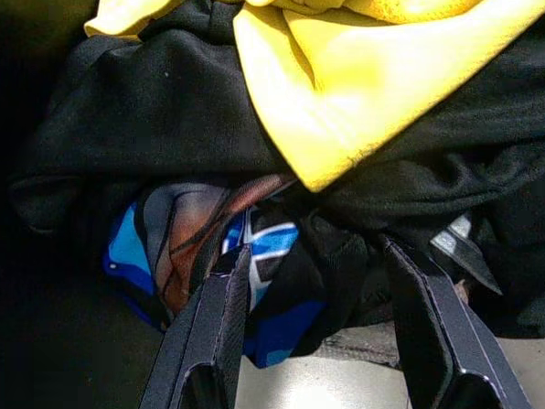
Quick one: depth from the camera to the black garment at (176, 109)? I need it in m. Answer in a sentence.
The black garment at (176, 109) appears at a camera distance of 0.125 m.
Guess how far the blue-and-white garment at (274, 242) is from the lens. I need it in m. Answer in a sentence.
The camera sees the blue-and-white garment at (274, 242) at a depth of 0.118 m.
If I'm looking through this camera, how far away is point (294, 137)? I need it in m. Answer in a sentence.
The z-distance from the camera to point (294, 137) is 0.104 m.
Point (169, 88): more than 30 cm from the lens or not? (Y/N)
N.
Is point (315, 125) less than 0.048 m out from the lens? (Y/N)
N.
